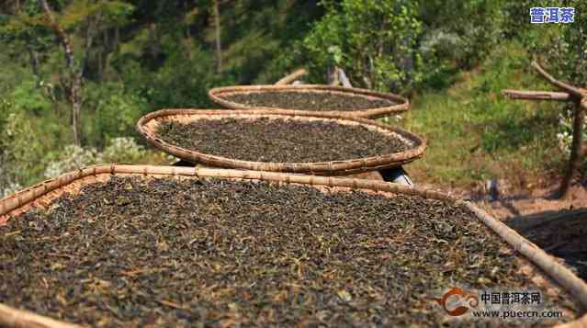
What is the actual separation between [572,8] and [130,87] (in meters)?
14.9

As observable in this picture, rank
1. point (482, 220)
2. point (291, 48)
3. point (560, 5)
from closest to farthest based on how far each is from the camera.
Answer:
point (482, 220), point (560, 5), point (291, 48)

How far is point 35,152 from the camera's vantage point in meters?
11.9

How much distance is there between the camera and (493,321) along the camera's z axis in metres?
1.90

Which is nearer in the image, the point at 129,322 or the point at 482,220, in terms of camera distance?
the point at 129,322

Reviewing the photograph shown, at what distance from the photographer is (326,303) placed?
77.4 inches

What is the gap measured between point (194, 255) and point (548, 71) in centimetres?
666

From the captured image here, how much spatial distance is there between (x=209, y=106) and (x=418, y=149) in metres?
10.9

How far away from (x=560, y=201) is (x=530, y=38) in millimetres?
3681

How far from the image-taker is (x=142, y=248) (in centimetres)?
232

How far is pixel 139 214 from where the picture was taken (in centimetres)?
269

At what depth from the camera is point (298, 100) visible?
18.4 feet

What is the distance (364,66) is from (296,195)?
6218 millimetres

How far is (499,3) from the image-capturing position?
1024cm

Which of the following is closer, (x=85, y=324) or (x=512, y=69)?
(x=85, y=324)

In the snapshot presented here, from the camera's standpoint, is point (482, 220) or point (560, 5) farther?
point (560, 5)

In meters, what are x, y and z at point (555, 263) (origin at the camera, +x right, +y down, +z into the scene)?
(0.93, 0.35, 2.17)

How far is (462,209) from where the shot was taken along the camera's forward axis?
292cm

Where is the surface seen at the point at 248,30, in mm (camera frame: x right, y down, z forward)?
(-1715, -5076, 23406)

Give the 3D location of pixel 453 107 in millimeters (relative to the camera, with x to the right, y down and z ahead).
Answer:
(2371, -831, 9109)

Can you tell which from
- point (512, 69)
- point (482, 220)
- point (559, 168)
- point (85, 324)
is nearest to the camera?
point (85, 324)

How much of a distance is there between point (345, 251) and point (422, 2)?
885cm

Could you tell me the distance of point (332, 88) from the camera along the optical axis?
6.20m
